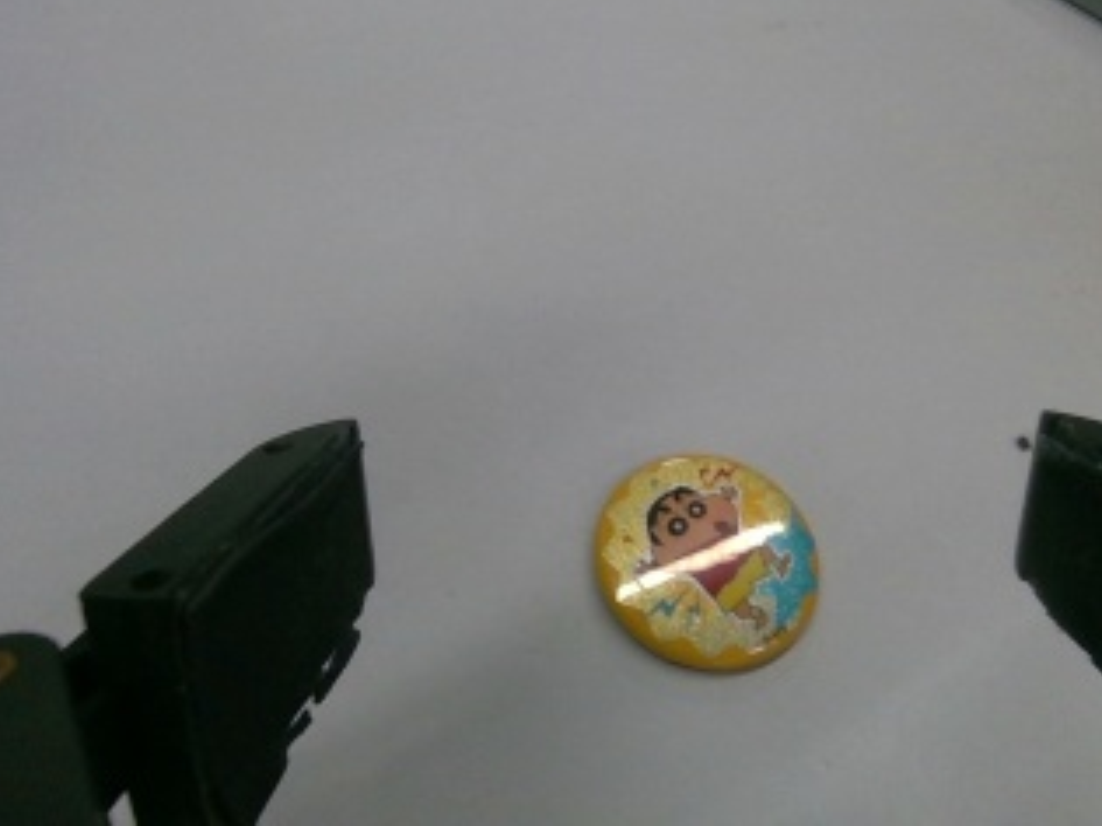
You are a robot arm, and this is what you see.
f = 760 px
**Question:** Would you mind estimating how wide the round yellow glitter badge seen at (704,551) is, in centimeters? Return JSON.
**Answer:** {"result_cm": 4.3}

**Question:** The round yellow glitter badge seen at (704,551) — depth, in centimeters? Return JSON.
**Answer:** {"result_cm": 14.7}

